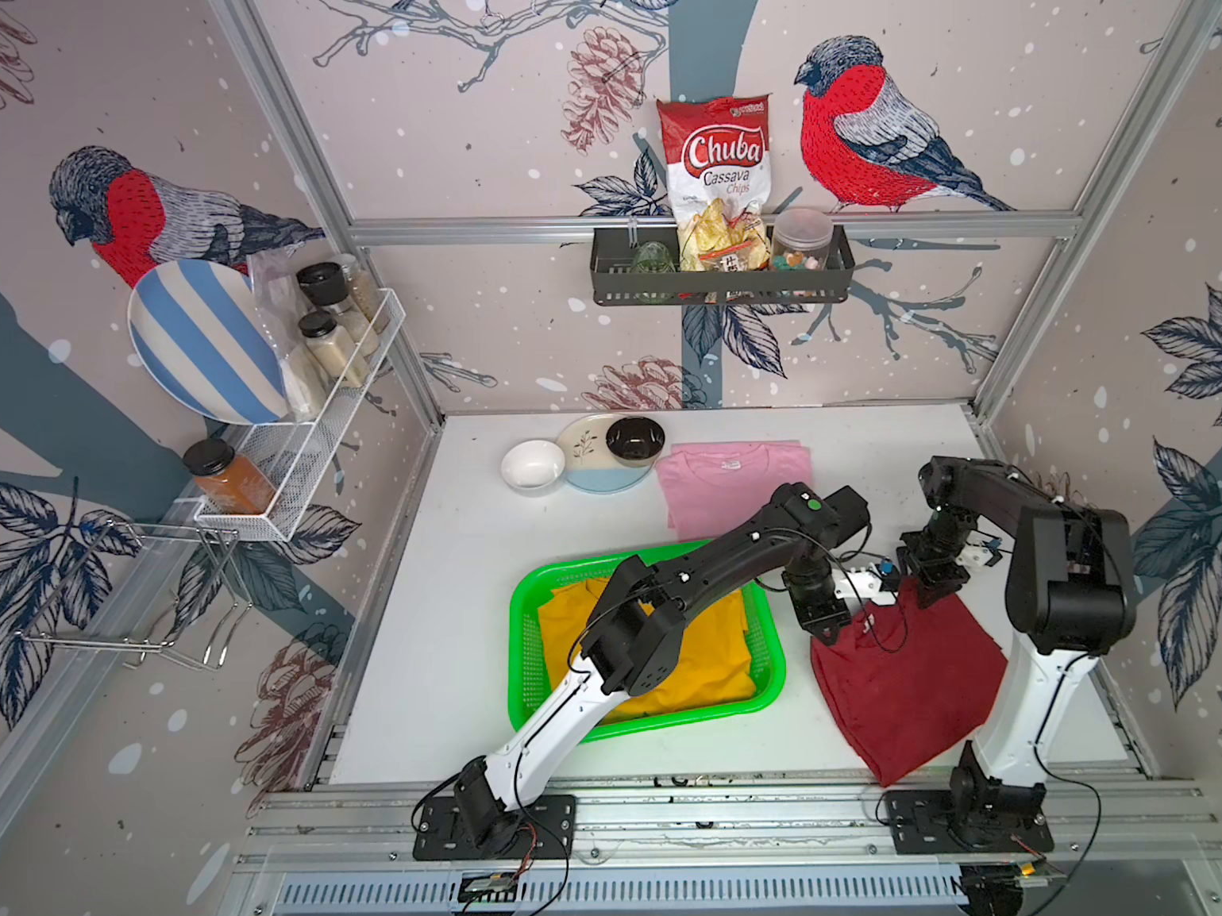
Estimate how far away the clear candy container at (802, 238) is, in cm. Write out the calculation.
True span ≈ 9.1 cm
Edge pixels: (802, 207), (802, 270)
Span in pixels = 270 - 207 = 63 px
Focal length ≈ 580 px
Depth = focal length × true span / span in pixels = 580 × 9.1 / 63 = 83.8 cm
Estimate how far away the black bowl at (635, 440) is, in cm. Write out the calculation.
True span ≈ 11.9 cm
Edge pixels: (604, 440), (666, 440)
Span in pixels = 666 - 604 = 62 px
Depth = focal length × true span / span in pixels = 580 × 11.9 / 62 = 111.3 cm
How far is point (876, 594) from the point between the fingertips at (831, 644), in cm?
11.5
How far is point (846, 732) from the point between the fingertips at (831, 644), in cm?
11.8
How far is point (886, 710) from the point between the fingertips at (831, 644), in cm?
12.0
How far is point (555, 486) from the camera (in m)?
1.050
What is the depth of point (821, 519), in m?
0.662
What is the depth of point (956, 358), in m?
1.230
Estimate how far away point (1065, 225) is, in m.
0.946
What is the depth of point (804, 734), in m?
0.821
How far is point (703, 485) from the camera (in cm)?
109.9
